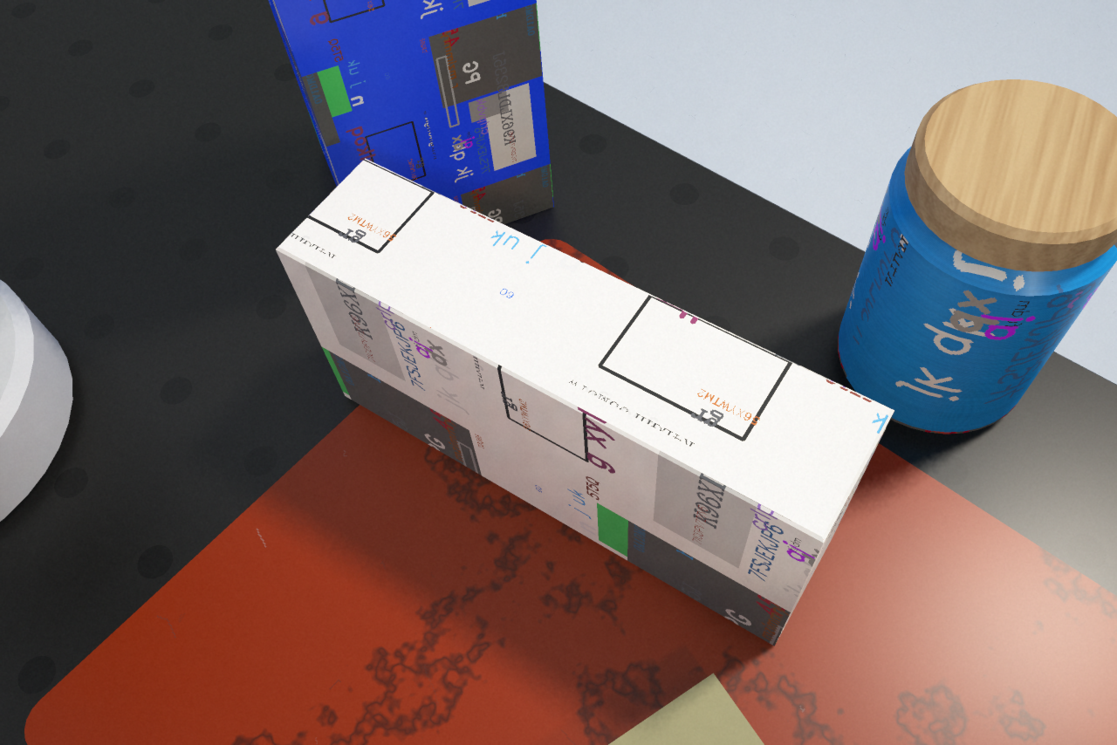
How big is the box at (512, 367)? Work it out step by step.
Real size ≈ 16.6 cm
Opposite edges: (276, 249), (836, 529)
Apparent size = √((836 − 276)² + (529 − 249)²) = 626 px
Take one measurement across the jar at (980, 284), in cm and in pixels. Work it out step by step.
Real size ≈ 11.0 cm
Opposite edges: (930, 432), (1049, 84)
Apparent size = √((1049 − 930)² + (432 − 84)²) = 368 px
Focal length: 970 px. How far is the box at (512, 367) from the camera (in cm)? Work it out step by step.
Distance from the camera = focal length × real size / apparent size = 970 × 16.6 / 626 = 25.7 cm
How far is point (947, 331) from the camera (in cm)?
27.4
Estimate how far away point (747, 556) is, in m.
0.25
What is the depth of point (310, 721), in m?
0.28
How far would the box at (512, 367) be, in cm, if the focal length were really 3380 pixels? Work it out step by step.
Distance from the camera = focal length × real size / apparent size = 3380 × 16.6 / 626 = 89.6 cm
